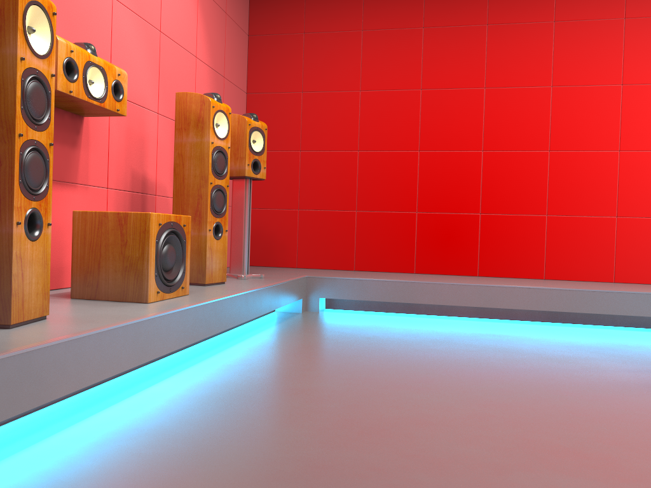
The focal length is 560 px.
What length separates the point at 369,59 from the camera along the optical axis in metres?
4.67

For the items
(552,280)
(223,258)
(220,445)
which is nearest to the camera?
(220,445)

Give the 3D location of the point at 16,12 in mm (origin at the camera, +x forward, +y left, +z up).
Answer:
(1571, 862, 646)

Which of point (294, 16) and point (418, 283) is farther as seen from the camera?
point (294, 16)

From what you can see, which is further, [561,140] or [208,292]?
[561,140]

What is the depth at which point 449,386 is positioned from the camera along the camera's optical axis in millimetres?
2076

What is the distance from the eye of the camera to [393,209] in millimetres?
4637

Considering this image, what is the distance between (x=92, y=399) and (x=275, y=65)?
369 centimetres

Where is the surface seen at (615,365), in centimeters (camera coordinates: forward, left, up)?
(254, -131, -55)

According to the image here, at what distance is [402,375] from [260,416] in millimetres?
746

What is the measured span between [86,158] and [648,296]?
3355 mm

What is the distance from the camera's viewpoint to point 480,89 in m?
4.48

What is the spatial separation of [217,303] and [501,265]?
2737 millimetres

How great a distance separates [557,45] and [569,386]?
315 centimetres

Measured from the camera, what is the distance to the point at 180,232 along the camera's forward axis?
2469mm

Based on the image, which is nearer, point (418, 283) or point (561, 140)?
point (418, 283)

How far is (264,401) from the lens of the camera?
1822 mm

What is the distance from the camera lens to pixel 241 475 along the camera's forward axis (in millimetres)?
1261

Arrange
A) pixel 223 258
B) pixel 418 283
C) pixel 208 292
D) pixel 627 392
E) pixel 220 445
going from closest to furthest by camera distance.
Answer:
pixel 220 445 < pixel 627 392 < pixel 208 292 < pixel 223 258 < pixel 418 283

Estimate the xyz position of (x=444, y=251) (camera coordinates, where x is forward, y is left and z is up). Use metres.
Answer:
(4.55, -0.96, -0.06)

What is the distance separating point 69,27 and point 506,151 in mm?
3199

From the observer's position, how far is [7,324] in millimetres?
1586

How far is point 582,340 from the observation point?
314 cm
